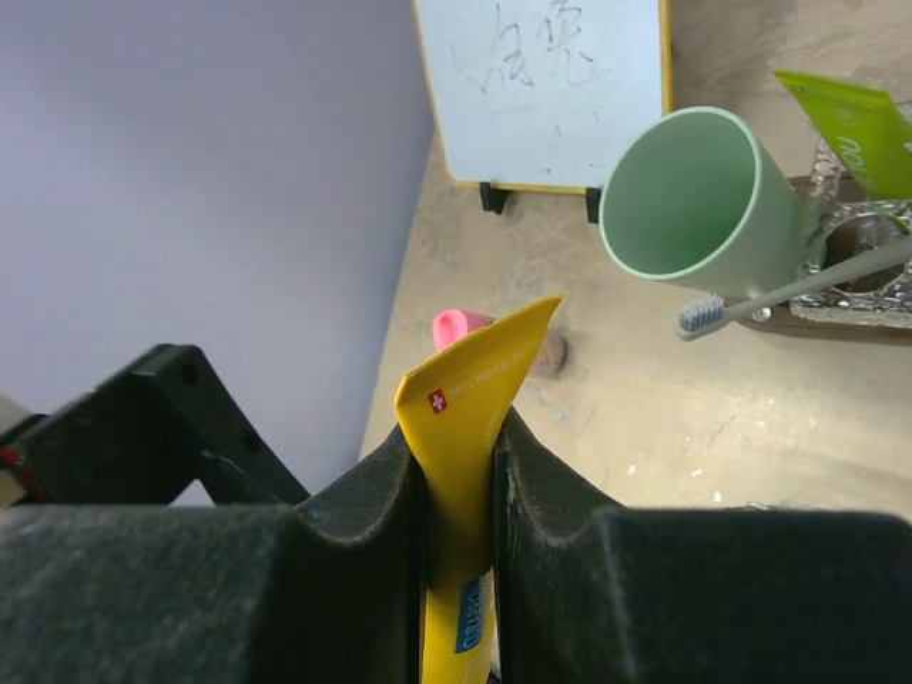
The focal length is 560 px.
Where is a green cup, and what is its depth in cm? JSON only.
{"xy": [701, 213], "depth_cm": 34.5}
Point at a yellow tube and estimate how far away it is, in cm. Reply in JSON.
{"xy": [453, 399], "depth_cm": 10.5}
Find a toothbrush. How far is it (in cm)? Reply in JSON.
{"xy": [704, 317], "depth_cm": 24.2}
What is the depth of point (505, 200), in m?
0.601
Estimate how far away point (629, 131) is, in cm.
43.2
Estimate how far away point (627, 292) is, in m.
0.474
